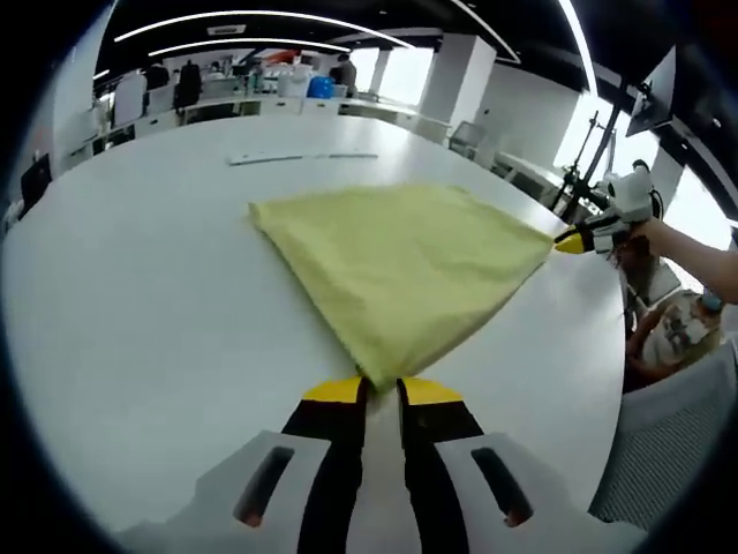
<question>What's the camera's distance to the surface at <313, 472>?
Options: 26 mm | 45 mm</question>
<answer>45 mm</answer>
<question>Could you figure out which of the surface at <251, 154> and the surface at <190, 274> is farther away?
Options: the surface at <251, 154> | the surface at <190, 274></question>
<answer>the surface at <251, 154></answer>
<question>Is the surface at <358, 157> further back in the scene than the surface at <492, 396>?
Options: No | Yes</question>
<answer>Yes</answer>
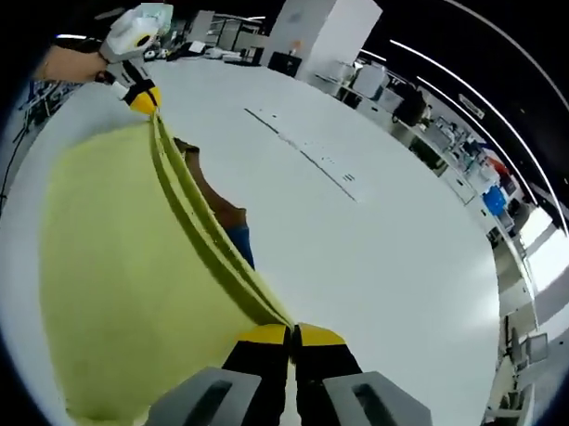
<question>What's the camera's distance to the surface at <290, 107>?
Options: 43 mm | 454 mm | 95 mm | 207 mm</question>
<answer>454 mm</answer>
<question>Could you figure out which of the surface at <217, 272> and the long white power strip seen at <308, 154> is farther away?
Options: the long white power strip seen at <308, 154> | the surface at <217, 272></question>
<answer>the long white power strip seen at <308, 154></answer>
<question>Is the surface at <320, 93> further back in the scene than the surface at <433, 240>?
Options: No | Yes</question>
<answer>Yes</answer>
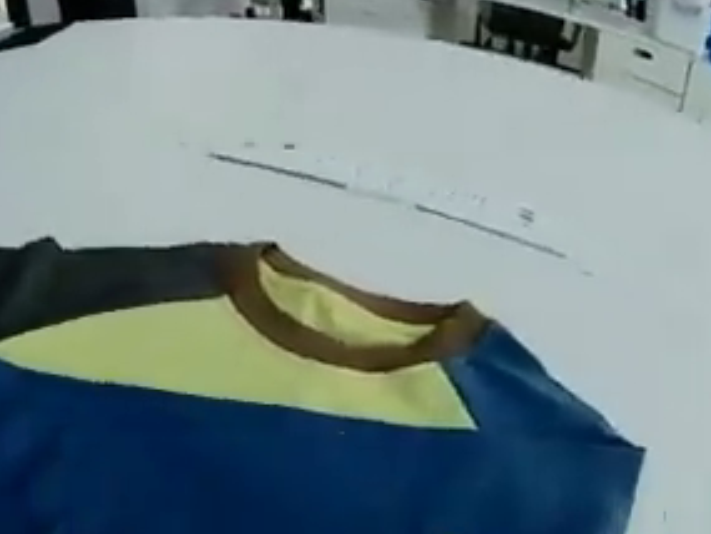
<question>What's the camera's distance to the long white strip seen at <385, 193>?
Options: 391 mm | 83 mm | 180 mm</question>
<answer>391 mm</answer>
<question>Could you figure out which of the surface at <21, 81> and the surface at <33, 470> is farther away?
Options: the surface at <33, 470> | the surface at <21, 81></question>
<answer>the surface at <21, 81></answer>
<question>Is the surface at <56, 400> further back in the scene than the surface at <557, 163>?
Options: Yes | No</question>
<answer>No</answer>
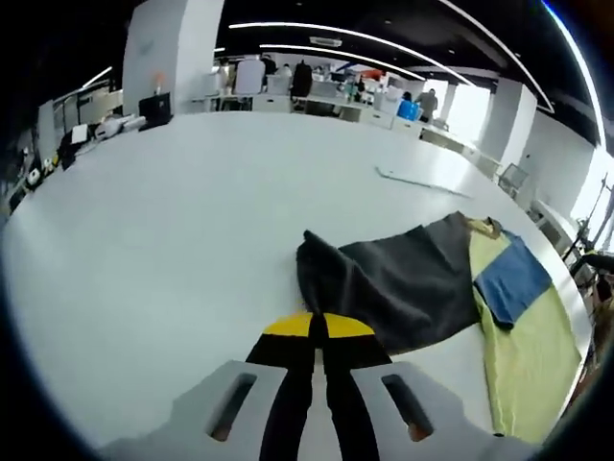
<question>What's the camera's distance to the thin white strip seen at <414, 180>?
Options: 74 mm | 228 mm | 401 mm | 130 mm</question>
<answer>401 mm</answer>
<question>Could you figure out which of the surface at <396, 75> and the grey sleeve seen at <398, 279> is farther away?
Options: the grey sleeve seen at <398, 279> | the surface at <396, 75></question>
<answer>the surface at <396, 75></answer>
<question>Is the white table seen at <173, 221> further back in the scene than the surface at <383, 67>?
Options: No | Yes</question>
<answer>No</answer>
